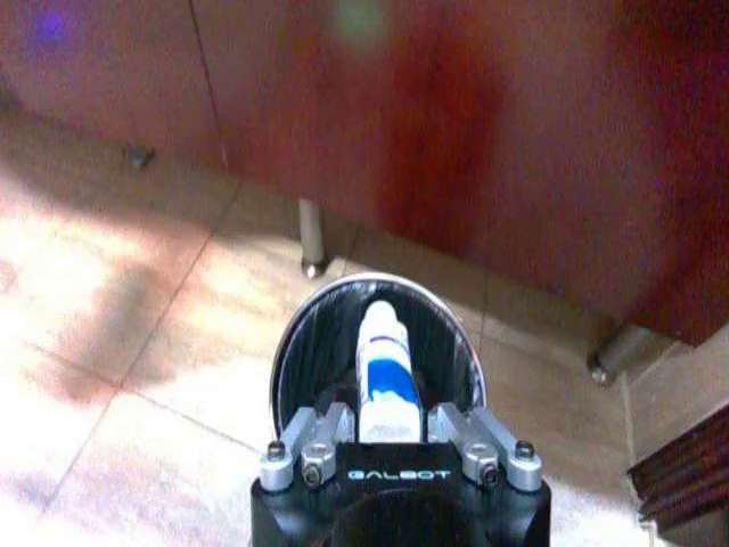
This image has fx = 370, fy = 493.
Of the spot at (529, 26) and the spot at (211, 386), the one sitting further away is the spot at (211, 386).
Of the spot at (57, 418) and the spot at (665, 293), the one sitting further away is the spot at (57, 418).
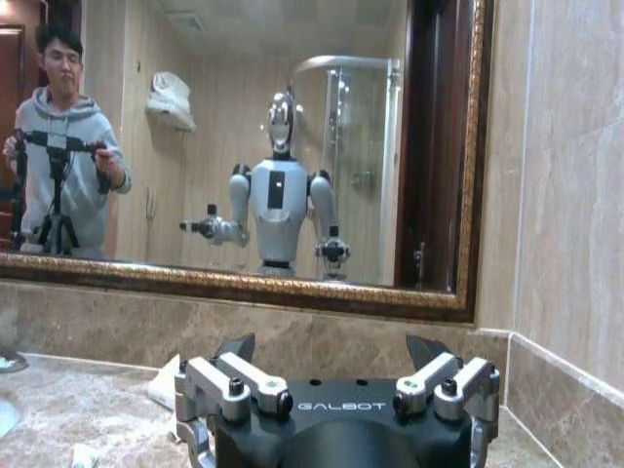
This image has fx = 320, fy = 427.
Of the spot at (603, 339) and the spot at (66, 137), the one sitting further away is the spot at (66, 137).
Of the spot at (599, 158) and the spot at (62, 357), the one sitting further away is the spot at (62, 357).
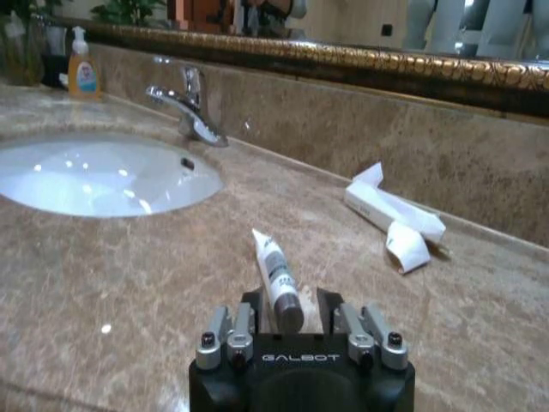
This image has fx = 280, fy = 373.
Of the spot at (176, 347) and the spot at (31, 118), the one sitting further away is the spot at (31, 118).
Of the spot at (135, 387) and the spot at (514, 156), the one sitting further away is the spot at (514, 156).
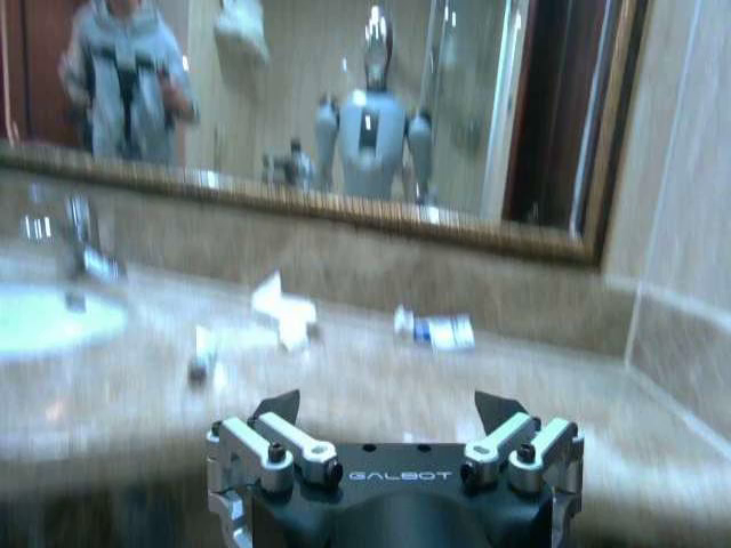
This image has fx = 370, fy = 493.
Of the spot at (157, 27) and the spot at (187, 317), the one sitting further away is the spot at (157, 27).
Of the spot at (114, 244) and the spot at (270, 40), the one sitting further away is the spot at (270, 40).
